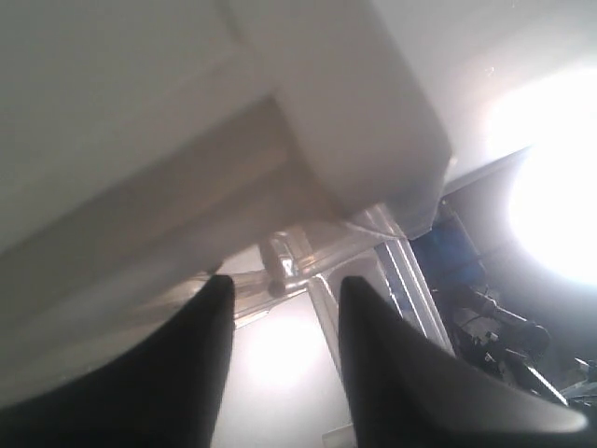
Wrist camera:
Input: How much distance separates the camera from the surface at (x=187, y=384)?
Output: Roughly 3.1 in from the viewpoint.
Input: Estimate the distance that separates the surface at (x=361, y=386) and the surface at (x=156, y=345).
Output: It's about 1.9 in.
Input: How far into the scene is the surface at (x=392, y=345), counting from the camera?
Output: It's roughly 3.3 in from the lens.
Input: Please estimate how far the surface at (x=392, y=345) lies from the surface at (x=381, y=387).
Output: Looks like 0.4 in.
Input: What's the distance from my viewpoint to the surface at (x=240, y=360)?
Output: Somewhere near 18.8 in.
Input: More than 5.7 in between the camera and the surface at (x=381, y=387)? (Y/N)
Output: N
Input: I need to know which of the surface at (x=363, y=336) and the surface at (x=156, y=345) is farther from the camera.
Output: I think the surface at (x=363, y=336).
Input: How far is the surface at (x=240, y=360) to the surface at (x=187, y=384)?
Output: approx 16.7 in
